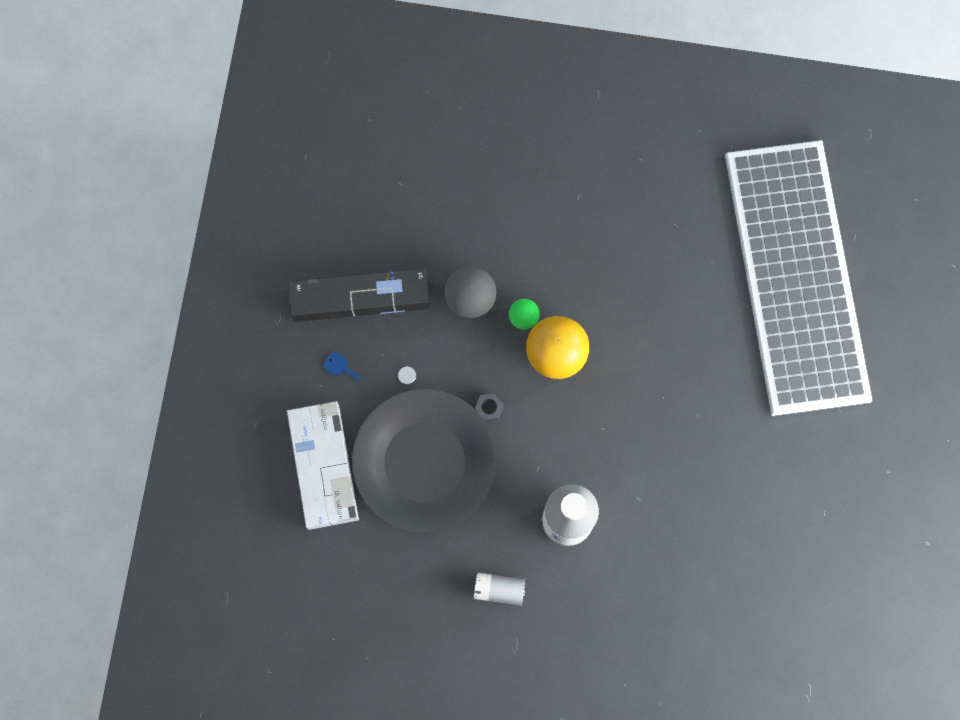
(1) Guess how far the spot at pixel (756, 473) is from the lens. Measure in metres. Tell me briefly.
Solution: 2.01 m, roughly.
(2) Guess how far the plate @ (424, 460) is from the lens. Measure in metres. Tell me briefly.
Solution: 2.01 m, roughly.
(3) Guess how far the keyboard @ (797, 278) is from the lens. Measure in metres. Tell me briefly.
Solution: 2.04 m, roughly.
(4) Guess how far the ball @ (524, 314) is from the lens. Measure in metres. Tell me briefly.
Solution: 2.01 m, roughly.
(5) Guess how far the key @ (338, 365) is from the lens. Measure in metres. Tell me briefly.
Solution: 2.03 m, roughly.
